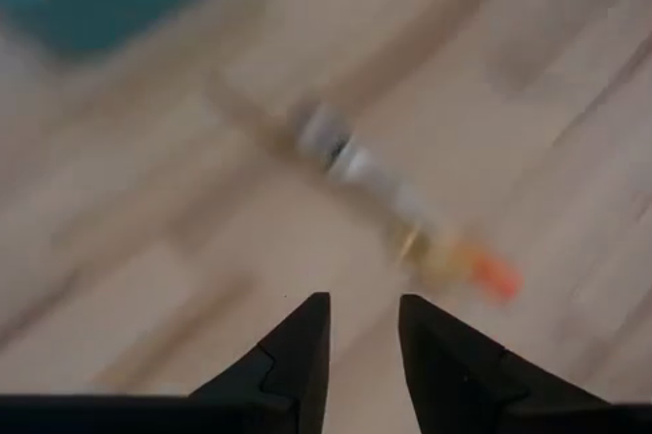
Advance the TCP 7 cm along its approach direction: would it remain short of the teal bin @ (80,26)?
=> Yes.
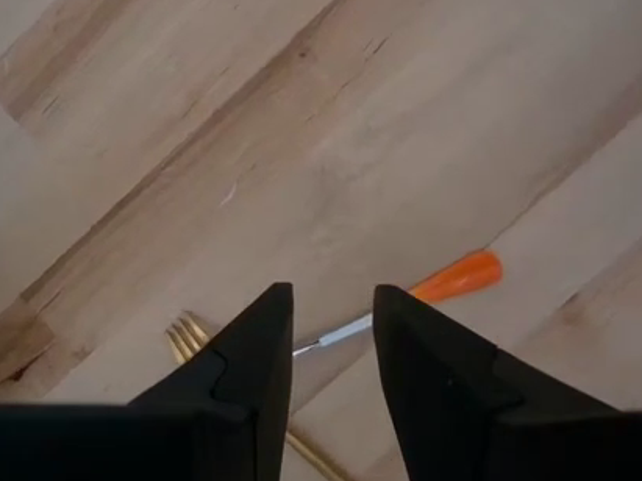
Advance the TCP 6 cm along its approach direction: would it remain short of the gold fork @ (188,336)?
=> Yes.
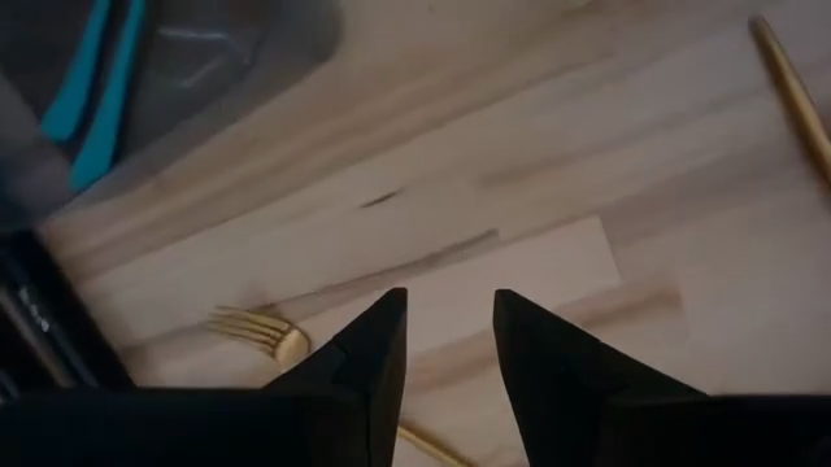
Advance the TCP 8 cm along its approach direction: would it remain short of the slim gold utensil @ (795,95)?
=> Yes.
